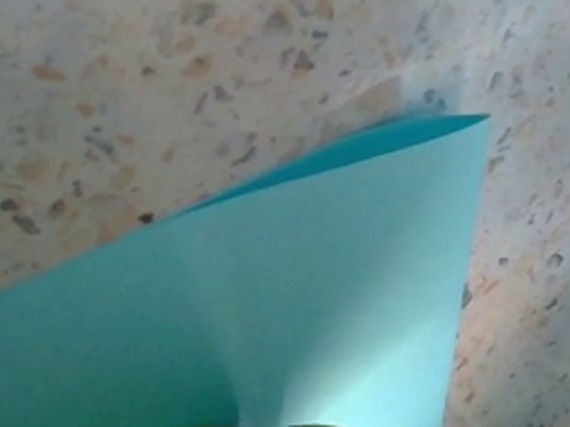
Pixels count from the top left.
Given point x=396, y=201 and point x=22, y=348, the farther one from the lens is point x=396, y=201.
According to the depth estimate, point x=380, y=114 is 8 centimetres from the camera.
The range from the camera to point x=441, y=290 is 11 centimetres.
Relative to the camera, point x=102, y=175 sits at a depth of 7 centimetres.
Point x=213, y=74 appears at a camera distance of 7 centimetres.
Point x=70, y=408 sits 7 centimetres from the camera.
